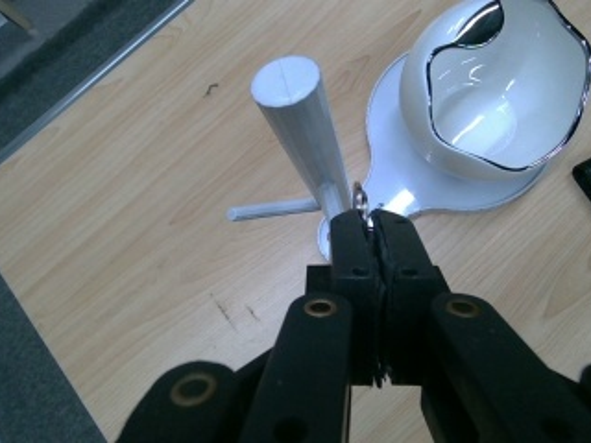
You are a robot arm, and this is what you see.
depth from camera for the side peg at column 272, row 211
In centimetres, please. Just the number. 20.9
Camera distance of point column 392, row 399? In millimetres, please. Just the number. 322
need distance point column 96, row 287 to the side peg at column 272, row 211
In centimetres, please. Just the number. 26.4
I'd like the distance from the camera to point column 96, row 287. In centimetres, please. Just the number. 39.4
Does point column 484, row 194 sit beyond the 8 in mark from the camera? Yes
